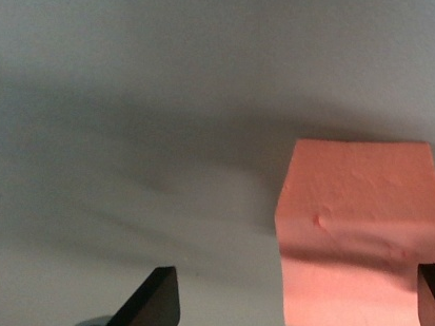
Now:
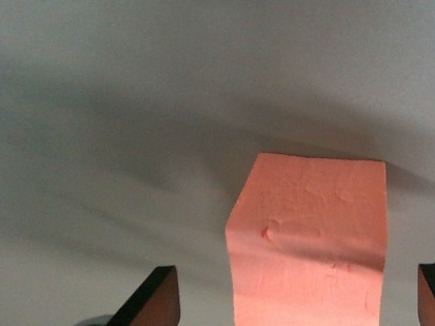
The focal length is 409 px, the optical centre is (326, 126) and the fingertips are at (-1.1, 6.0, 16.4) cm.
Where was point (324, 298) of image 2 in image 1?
[380, 284]
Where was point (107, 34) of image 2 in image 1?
[134, 34]
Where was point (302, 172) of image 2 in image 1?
[345, 157]
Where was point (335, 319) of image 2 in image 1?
[391, 306]
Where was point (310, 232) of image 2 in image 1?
[363, 217]
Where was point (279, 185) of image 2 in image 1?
[323, 171]
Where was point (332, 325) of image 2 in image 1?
[387, 312]
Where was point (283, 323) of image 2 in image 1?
[336, 312]
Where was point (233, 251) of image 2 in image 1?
[283, 241]
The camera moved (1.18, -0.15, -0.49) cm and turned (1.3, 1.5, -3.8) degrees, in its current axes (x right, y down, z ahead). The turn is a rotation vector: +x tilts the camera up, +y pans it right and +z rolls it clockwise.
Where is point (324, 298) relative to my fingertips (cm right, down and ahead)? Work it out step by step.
Match in image 1: (380, 284)
Lens distortion: small
Without the rotation = (380, 284) rotated by (-1.3, -1.5, 3.8) degrees = (359, 297)
Parallax in x = 359 − 324 = 35 px
Pixels from centre = 359 − 326 = 33 px
Depth = (focal length × move right − pixels from centre × move ahead) / parallax = (409 × 1.18 − 33 × (-0.49)) / 35 = (482.62 − (-16.17)) / 35 = 498.79 / 35 = 14.3 cm
Right of the camera = (x − centre x) × depth / focal length = (324 − 326) × 14.3 / 409 = -0.1 cm
Down from the camera = (y − centre y) × depth / focal length = (298 − 126) × 14.3 / 409 = 6.0 cm
From the fingertips = (right, down, depth) − fingertips = (-0.1, 6.0, 14.3) − (-1.1, 6.0, 16.4) = (1.0, 0.0, -2.1) cm
Is that point where the fingertips would close? yes
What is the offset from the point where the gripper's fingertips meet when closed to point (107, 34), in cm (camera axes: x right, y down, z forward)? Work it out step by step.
Match in image 1: (134, 34)
Lens distortion: small
Without the rotation = (134, 34) rotated by (-1.3, -1.5, 3.8) degrees = (128, 30)
Parallax in x = 128 − 107 = 21 px
Pixels from centre = 128 − 326 = -198 px
Depth = (focal length × move right − pixels from centre × move ahead) / parallax = (409 × 1.18 − (-198) × (-0.49)) / 21 = (482.62 − 97.02) / 21 = 385.6 / 21 = 18.4 cm
Right of the camera = (x − centre x) × depth / focal length = (107 − 326) × 18.4 / 409 = -9.9 cm
Down from the camera = (y − centre y) × depth / focal length = (34 − 126) × 18.4 / 409 = -4.1 cm
From the fingertips = (right, down, depth) − fingertips = (-9.9, -4.1, 18.4) − (-1.1, 6.0, 16.4) = (-8.8, -10.1, 2.0) cm
Is that point where the fingertips would close? no
